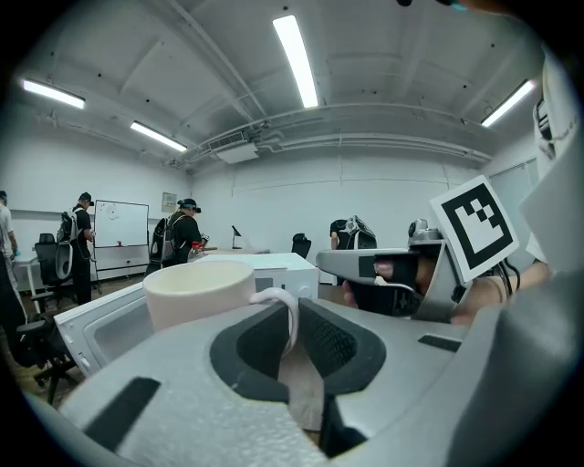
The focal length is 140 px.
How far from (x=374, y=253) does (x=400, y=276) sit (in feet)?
0.110

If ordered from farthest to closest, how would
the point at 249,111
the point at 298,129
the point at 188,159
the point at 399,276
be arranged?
the point at 188,159, the point at 298,129, the point at 249,111, the point at 399,276

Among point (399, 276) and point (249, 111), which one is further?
point (249, 111)

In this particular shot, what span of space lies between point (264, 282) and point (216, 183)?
3914mm

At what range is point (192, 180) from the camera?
3690mm

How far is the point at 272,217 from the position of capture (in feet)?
9.759

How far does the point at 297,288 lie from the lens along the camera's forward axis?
0.414 meters

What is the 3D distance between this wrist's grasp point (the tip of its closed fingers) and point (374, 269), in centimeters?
6.9

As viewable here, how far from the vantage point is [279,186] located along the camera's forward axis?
2.938 metres

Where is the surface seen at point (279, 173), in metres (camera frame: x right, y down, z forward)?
(-0.287, -1.317, 2.939)

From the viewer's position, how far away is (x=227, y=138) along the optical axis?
2.264 meters

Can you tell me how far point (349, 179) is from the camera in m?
2.547

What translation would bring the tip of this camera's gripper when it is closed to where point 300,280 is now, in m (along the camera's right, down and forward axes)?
(0.017, 0.097, 0.303)

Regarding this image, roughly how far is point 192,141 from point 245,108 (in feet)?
5.196

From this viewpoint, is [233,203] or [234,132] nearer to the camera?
[234,132]

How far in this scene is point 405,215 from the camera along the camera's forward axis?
2.261 metres

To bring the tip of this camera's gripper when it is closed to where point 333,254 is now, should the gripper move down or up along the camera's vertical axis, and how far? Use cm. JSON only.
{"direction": "up", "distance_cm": 3.0}

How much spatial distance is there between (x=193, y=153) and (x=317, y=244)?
13.050 feet

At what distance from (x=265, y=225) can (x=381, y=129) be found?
3138 millimetres

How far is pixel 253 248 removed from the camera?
3.085 meters

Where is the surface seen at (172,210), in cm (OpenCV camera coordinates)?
(-344.8, -63.5, 318.0)

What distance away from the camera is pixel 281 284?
0.425 meters

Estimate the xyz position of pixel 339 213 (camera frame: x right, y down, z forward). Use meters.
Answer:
(0.931, -0.364, 2.609)

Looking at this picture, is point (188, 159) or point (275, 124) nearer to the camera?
point (275, 124)

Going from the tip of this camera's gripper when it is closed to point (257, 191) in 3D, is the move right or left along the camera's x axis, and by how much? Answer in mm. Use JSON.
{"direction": "left", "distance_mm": 815}

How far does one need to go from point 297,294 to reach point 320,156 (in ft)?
9.789

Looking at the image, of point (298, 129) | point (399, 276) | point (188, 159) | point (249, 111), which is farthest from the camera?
point (188, 159)
